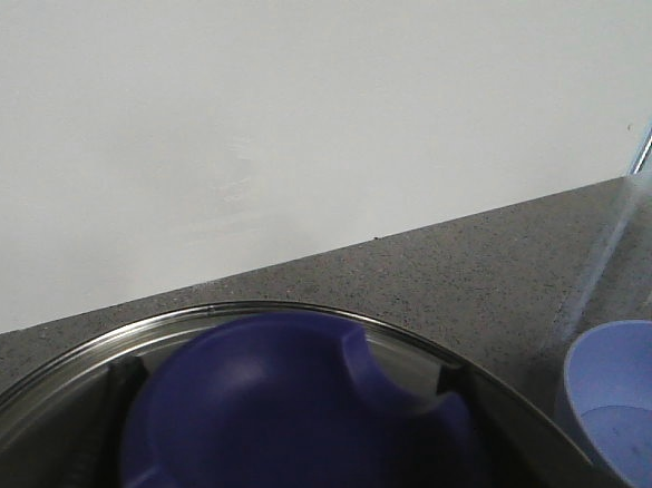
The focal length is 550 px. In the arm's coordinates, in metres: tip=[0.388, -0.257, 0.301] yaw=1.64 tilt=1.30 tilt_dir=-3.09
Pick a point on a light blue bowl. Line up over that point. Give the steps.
Light blue bowl: at (603, 403)
Going straight down, the gripper lands at: (294, 401)
Offset right in the picture ≈ 0.207 m
Offset up in the picture ≈ 0.142 m
Picture right, in the arm's axes = (cos(yaw), sin(yaw)) = (cos(1.64), sin(1.64)) = (-0.069, 0.998)
Picture up, in the arm's axes = (-sin(yaw), cos(yaw)) = (-0.998, -0.069)
Move = offset right × picture right + offset up × picture up = 0.207 × (-0.069, 0.998) + 0.142 × (-0.998, -0.069) = (-0.156, 0.197) m
Goal = tip + move = (0.388, -0.257) + (-0.156, 0.197) = (0.232, -0.060) m
Distance to move = √((-0.156)² + 0.197²) = 0.251 m
Lined up already (within 0.02 m)? 0.251 ≥ 0.02, so no
